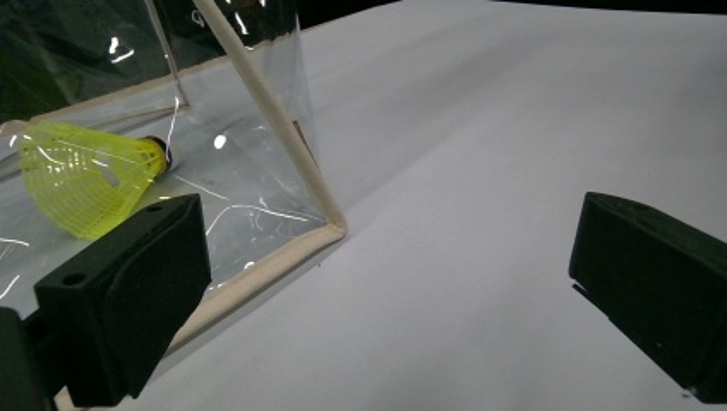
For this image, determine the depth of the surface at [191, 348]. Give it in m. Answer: It's roughly 0.151 m from the lens.
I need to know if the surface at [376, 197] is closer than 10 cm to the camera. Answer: No.
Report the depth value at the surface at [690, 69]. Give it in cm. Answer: Close to 32.6 cm.
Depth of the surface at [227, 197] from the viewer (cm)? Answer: Somewhere near 23.0 cm.
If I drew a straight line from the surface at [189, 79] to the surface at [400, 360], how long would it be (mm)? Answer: Roughly 386 mm in a straight line.
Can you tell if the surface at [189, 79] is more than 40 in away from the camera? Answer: No.
